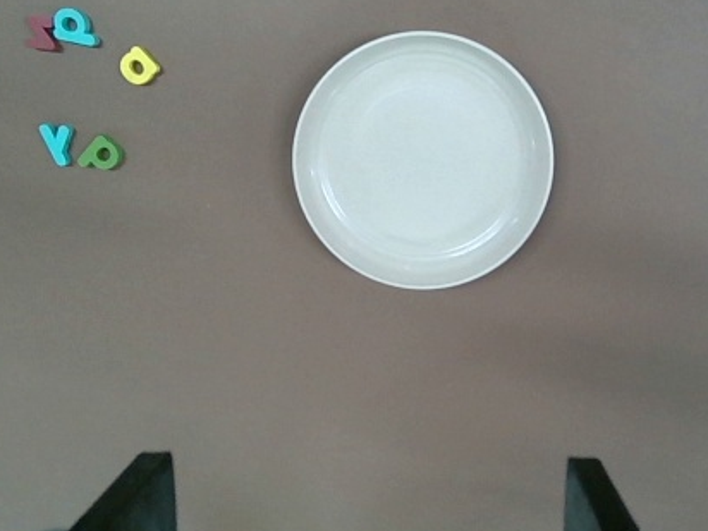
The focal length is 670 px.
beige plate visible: Yes
